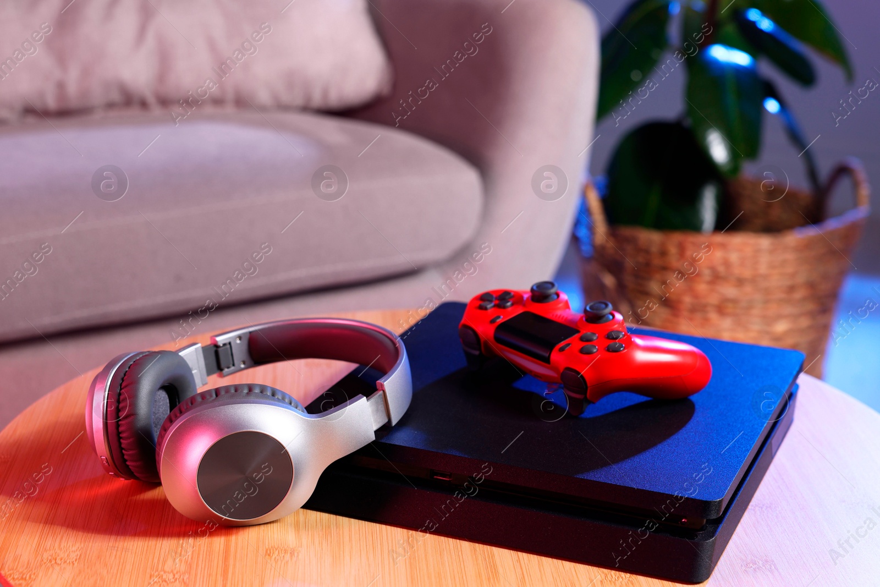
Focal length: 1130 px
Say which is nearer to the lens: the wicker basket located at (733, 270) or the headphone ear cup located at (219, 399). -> The headphone ear cup
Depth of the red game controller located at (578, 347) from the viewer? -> 633 millimeters
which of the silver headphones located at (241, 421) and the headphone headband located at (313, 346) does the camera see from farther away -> The headphone headband
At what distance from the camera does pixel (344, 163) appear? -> 1154 millimeters
